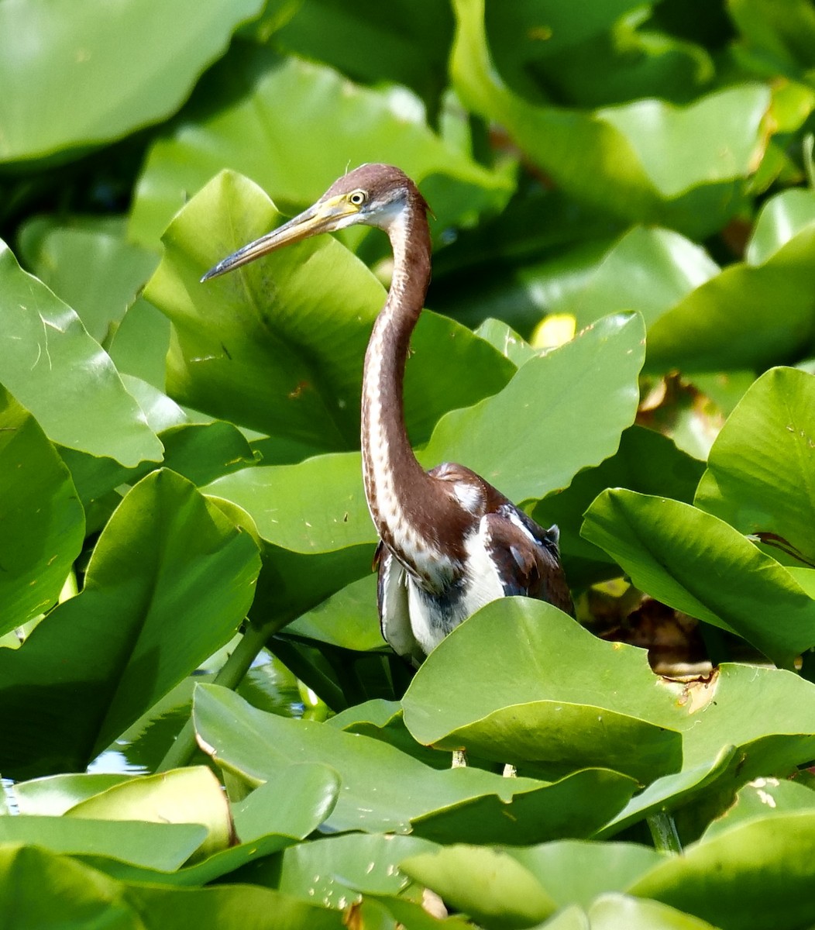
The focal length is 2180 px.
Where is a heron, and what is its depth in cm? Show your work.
Pixel: (409, 499)
Opposite edges: (342, 176), (469, 614)
Size in pixels = √((469 - 342)² + (614 - 176)²) = 456 px
Real size ≈ 30.6 cm
Distance from the camera = focal length · real size / size in pixels = 2180 · 30.6 / 456 = 146.3 cm
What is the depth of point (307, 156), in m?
1.859
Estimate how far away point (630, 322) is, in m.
1.401
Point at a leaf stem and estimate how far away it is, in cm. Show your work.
Pixel: (225, 680)
Opposite edges: (156, 772), (273, 621)
Size in pixels = √((273 - 156)² + (772 - 621)²) = 191 px
Real size ≈ 12.0 cm
Distance from the camera = focal length · real size / size in pixels = 2180 · 12.0 / 191 = 137.0 cm
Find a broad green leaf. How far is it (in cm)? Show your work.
Pixel: (372, 775)
Opposite edges: (197, 726), (599, 823)
Size in pixels = √((599 - 197)² + (823 - 726)²) = 414 px
Real size ≈ 22.4 cm
Distance from the camera = focal length · real size / size in pixels = 2180 · 22.4 / 414 = 118.0 cm
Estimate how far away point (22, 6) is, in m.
1.776
